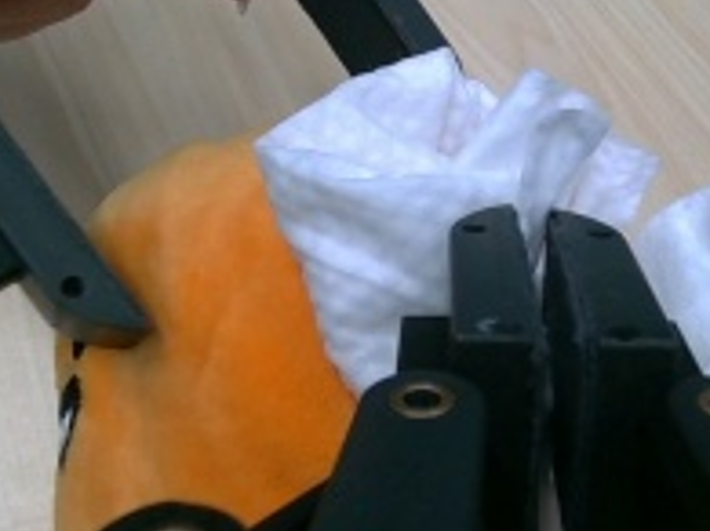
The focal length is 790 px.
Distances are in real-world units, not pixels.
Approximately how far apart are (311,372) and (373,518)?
0.168ft

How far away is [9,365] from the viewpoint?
0.714 ft

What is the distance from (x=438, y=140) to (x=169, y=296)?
0.156 feet

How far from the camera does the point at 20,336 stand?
0.727ft

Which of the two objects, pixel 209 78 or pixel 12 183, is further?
pixel 209 78

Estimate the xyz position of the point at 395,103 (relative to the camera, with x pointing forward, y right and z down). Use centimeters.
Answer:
(12.7, 0.7, -2.6)

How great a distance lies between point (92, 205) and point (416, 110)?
148mm

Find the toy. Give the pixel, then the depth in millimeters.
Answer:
(198, 325), 116 millimeters

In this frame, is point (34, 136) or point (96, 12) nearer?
point (34, 136)

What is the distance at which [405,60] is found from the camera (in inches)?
5.59

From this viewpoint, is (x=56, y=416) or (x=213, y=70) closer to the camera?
(x=56, y=416)

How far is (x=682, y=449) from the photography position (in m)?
0.06

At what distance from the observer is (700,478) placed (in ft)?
0.19

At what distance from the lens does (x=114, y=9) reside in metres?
0.29

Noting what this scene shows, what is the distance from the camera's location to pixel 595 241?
90 millimetres

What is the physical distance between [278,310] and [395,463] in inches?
2.10

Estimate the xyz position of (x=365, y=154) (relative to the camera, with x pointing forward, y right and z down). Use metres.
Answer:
(0.115, 0.002, -0.016)

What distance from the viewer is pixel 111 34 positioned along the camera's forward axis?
0.28m
